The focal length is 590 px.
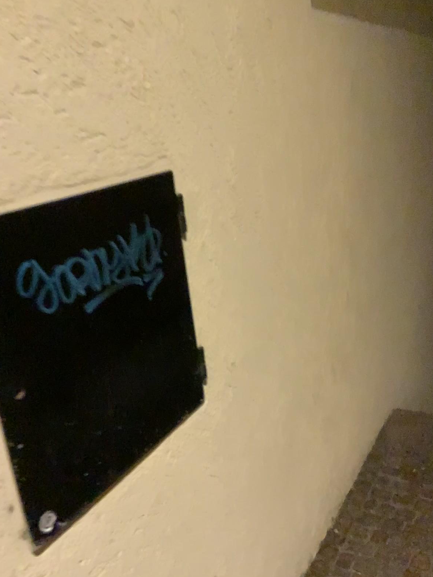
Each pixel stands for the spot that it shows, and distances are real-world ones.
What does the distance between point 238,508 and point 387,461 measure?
1.12 m

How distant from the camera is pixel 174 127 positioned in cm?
118

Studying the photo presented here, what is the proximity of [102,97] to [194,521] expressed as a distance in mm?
914

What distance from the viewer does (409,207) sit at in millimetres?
3056

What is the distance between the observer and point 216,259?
135cm

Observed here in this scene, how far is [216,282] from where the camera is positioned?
1.35 meters

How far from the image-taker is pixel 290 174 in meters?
1.70

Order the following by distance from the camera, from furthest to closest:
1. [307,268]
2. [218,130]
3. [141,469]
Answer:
[307,268], [218,130], [141,469]

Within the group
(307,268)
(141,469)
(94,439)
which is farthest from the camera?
(307,268)

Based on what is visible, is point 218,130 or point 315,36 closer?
point 218,130

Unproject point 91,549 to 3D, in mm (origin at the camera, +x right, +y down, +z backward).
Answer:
(-218, 458, -1021)

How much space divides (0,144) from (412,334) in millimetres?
2870

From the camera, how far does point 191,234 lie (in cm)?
125

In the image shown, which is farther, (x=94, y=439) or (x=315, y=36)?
(x=315, y=36)

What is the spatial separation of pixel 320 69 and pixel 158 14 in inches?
37.7

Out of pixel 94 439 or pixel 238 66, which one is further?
pixel 238 66

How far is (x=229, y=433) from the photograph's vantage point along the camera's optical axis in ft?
4.69

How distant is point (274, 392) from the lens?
1617 mm

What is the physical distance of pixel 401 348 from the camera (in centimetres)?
299

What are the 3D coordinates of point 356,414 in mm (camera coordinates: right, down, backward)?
(556, 500, -2343)

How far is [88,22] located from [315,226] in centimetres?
109

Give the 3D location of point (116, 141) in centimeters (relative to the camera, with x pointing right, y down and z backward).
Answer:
(-17, -26, -103)

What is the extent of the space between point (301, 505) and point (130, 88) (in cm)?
138
